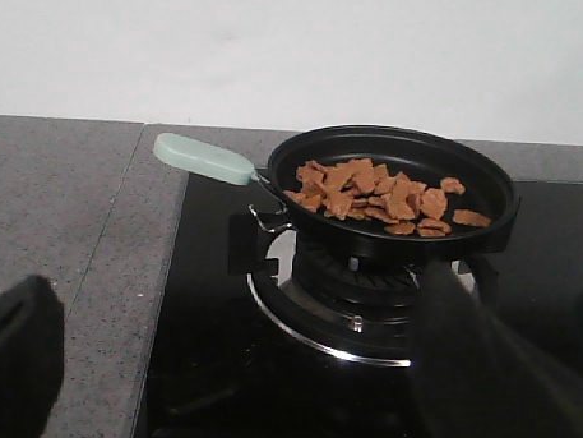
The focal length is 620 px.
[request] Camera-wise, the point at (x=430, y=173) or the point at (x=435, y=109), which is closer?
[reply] the point at (x=430, y=173)
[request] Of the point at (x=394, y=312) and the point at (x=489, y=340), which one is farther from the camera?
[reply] the point at (x=394, y=312)
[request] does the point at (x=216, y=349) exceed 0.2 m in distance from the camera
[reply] yes
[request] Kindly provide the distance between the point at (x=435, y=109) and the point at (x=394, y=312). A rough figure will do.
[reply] approx. 0.35 m
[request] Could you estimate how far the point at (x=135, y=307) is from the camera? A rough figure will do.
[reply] approx. 0.43 m
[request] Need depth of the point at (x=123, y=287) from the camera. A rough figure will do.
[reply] approx. 0.44 m
